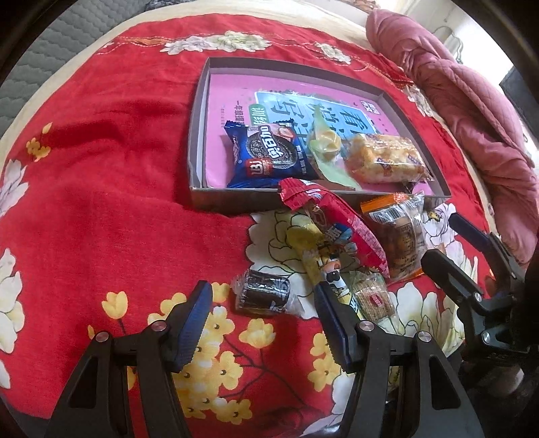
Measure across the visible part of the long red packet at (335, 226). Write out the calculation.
Actual span ≈ 2.5 cm
Edge pixels: (325, 239), (351, 208)
Span in pixels = √((351 - 325)² + (239 - 208)²) = 40 px
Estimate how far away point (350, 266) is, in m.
0.140
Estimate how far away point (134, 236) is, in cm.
12.0
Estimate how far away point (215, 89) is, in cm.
20.8
